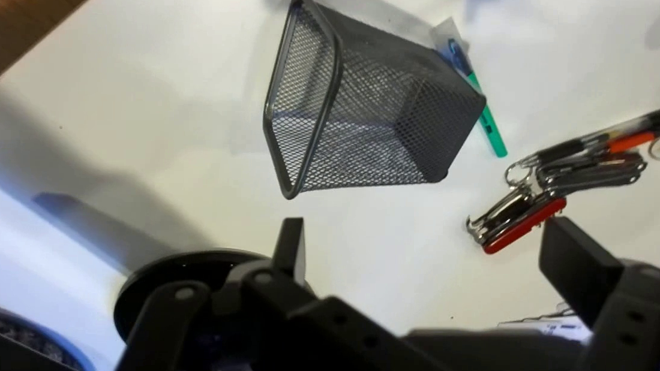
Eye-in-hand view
Question: Along the optical axis, what's the offset from the point at (129, 69) to the point at (459, 283)? Use a full sentence.
Answer: The difference in camera distance, the point at (459, 283) minus the point at (129, 69), is 19.3 cm.

Question: From where the camera sits, does the point at (32, 258) lie nearer than the point at (642, 254)? (Y/N)
Answer: Y.

Question: camera to the point at (471, 148) distance pls
Tell me briefly.
Answer: The point at (471, 148) sits 36.8 cm from the camera.

Question: Which has the lower depth value, the point at (362, 301) or the point at (119, 96)? Use a full sentence.
Answer: Weighing the point at (362, 301) against the point at (119, 96) for camera distance, the nearer is the point at (119, 96).

